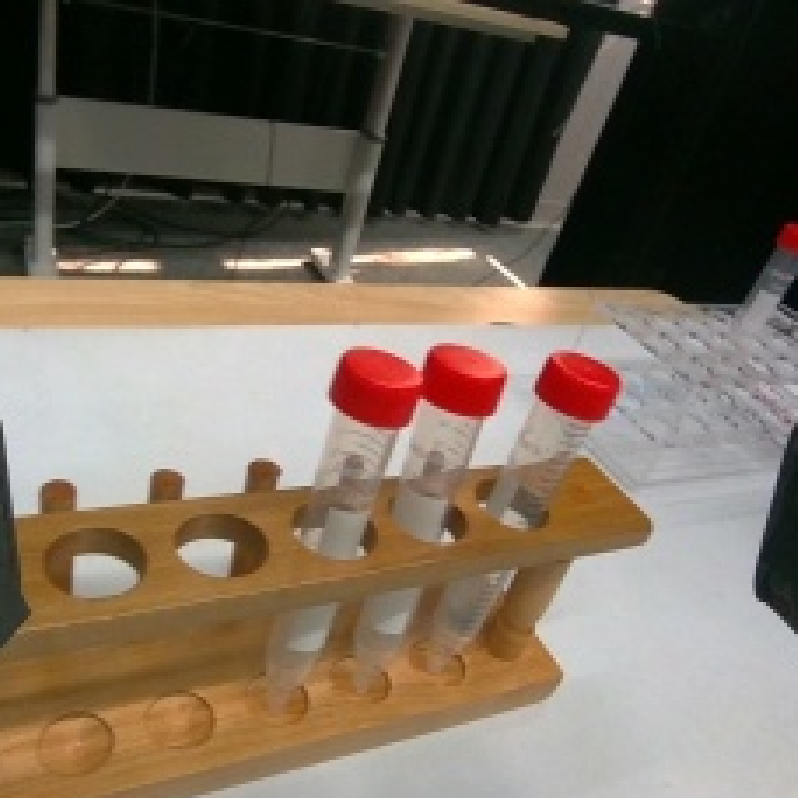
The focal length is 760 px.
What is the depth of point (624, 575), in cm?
34.5
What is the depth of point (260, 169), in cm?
180.0
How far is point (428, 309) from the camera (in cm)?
58.6
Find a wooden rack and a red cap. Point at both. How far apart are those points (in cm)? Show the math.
Wooden rack: pixel (117, 722), depth ≈ 21.6 cm
Red cap: pixel (579, 379), depth ≈ 19.8 cm
Gap in the image plane ≈ 15.8 cm
Depth gap = 21.6 − 19.8 = 1.8 cm
Distance = √(gap in the image plane² + depth gap²) = √(15.8² + 1.8²) = 15.9 cm
